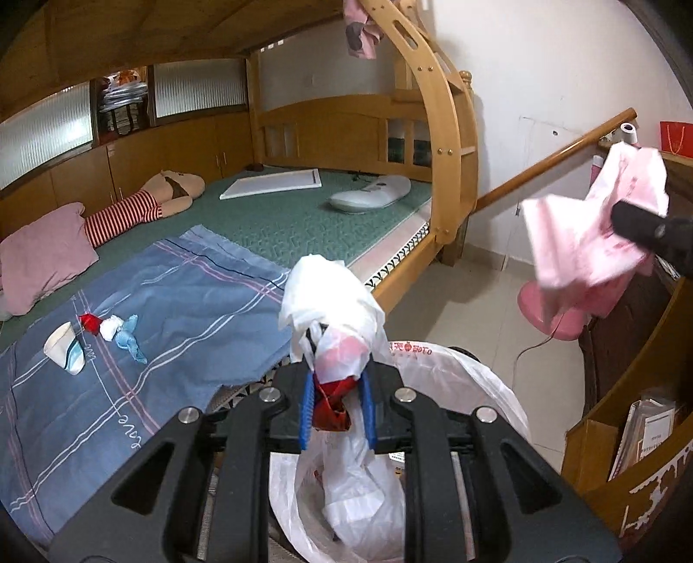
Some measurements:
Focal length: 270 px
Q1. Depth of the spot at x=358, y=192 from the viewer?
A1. 862 millimeters

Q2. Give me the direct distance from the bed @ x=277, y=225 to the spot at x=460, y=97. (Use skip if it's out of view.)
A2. 893 millimeters

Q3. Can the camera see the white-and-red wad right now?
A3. Yes

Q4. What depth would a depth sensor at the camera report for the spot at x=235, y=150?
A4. 1644 millimeters

